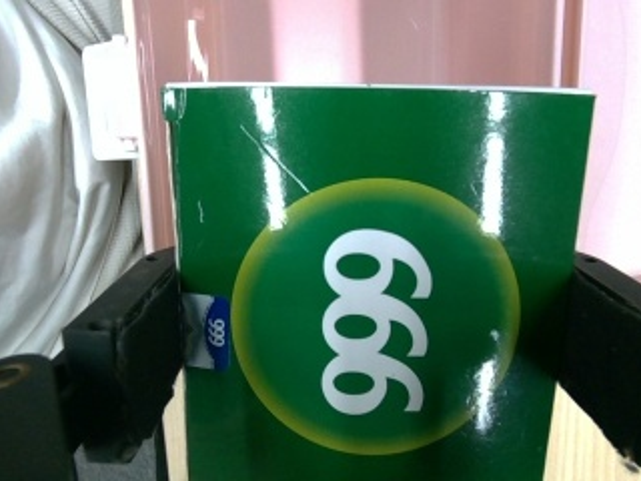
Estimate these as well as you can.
> As seen in the photo, which lies farther from the camera: the spot at pixel column 587, row 233 or the green box at pixel column 379, row 291?
spot at pixel column 587, row 233
> What's the z-distance of the spot at pixel column 3, row 43 from the camera, in inches? Just the number.
11
> Depth of the spot at pixel column 315, row 55 from the viewer, in inches? Just the number.
11
> From the camera, how far is the spot at pixel column 225, row 371, in inches? Just the number.
3
> Is the spot at pixel column 299, row 157 less than 4 in away from where the picture was taken? True or false?
true
> Is the spot at pixel column 529, row 177 out past 1.4 in from the camera? True or false?
true
